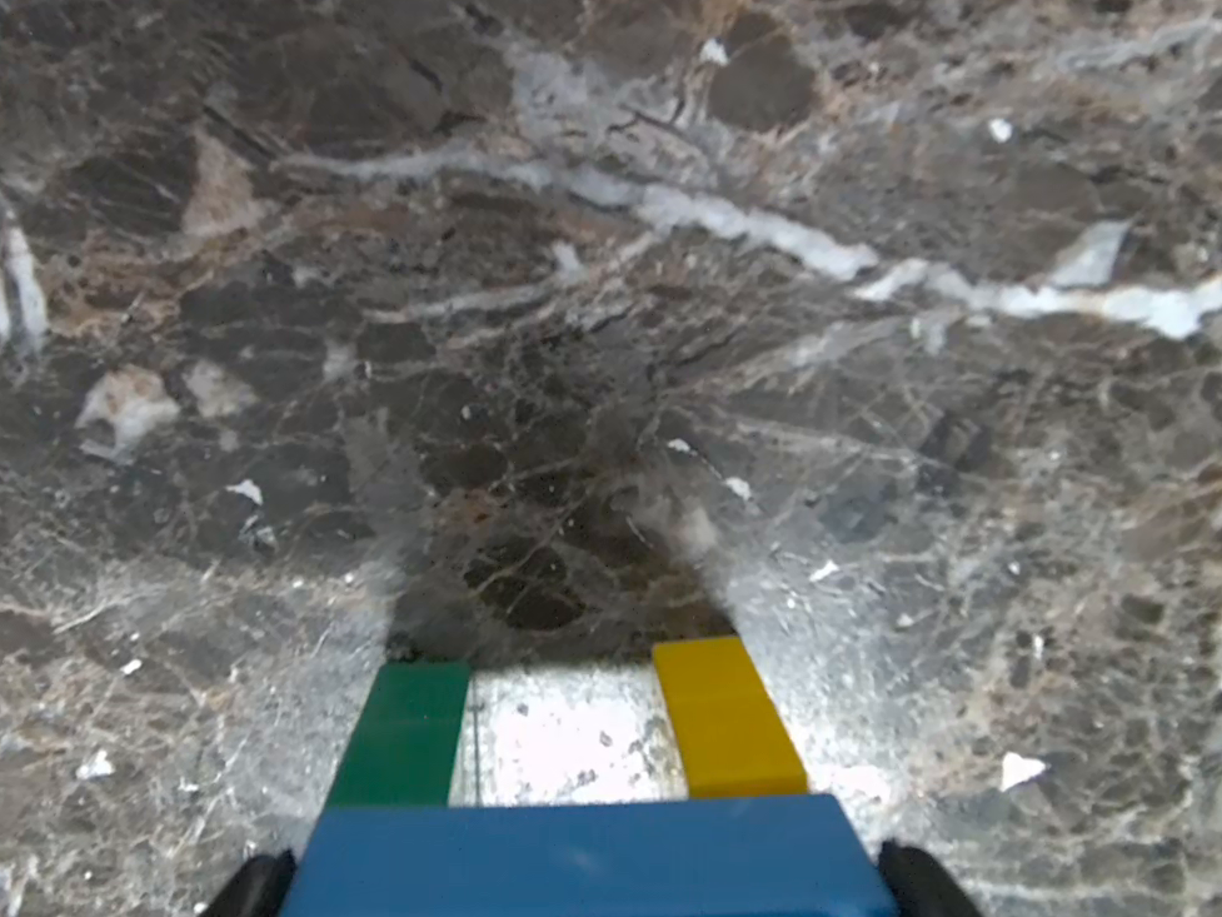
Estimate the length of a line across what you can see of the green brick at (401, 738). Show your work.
Real size ≈ 1.6 cm
Edges: (354, 730), (460, 748)
Apparent size = √((460 - 354)² + (748 - 730)²) = 108 px
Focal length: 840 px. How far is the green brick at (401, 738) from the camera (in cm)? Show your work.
Depth = focal length · real size / apparent size = 840 · 1.6 / 108 = 12.4 cm
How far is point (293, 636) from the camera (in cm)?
14.3
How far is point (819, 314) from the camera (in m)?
0.136
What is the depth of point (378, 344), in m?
0.135
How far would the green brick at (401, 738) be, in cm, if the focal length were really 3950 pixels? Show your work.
Depth = focal length · real size / apparent size = 3950 · 1.6 / 108 = 58.5 cm
